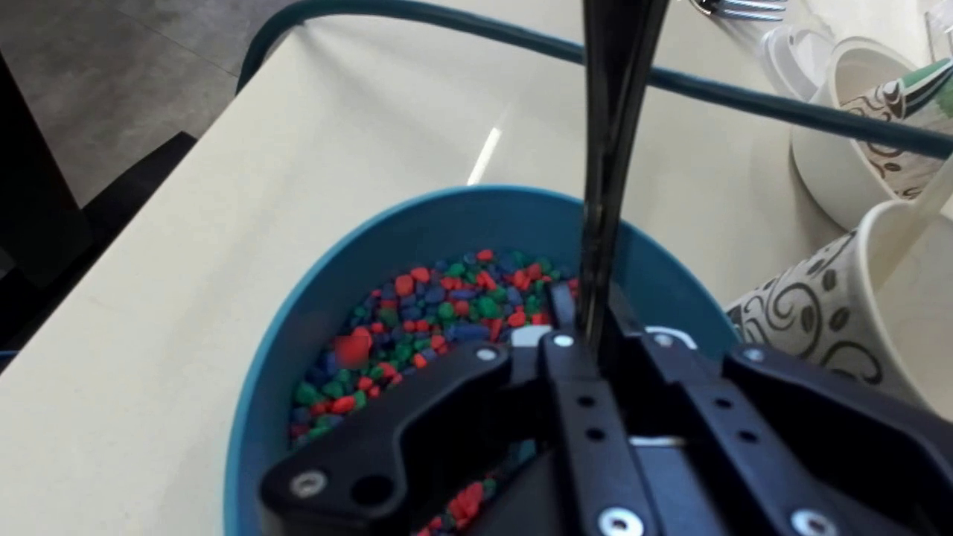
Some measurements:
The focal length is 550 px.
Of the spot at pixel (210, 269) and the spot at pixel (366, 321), the spot at pixel (210, 269) is lower.
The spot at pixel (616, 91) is 12 cm above the table.
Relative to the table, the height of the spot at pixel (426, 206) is 6 cm.
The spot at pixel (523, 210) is 6 cm above the table.
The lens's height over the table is 21 cm.
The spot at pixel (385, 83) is 0 cm above the table.
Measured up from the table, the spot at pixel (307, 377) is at 4 cm.
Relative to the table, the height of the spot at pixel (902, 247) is 10 cm.
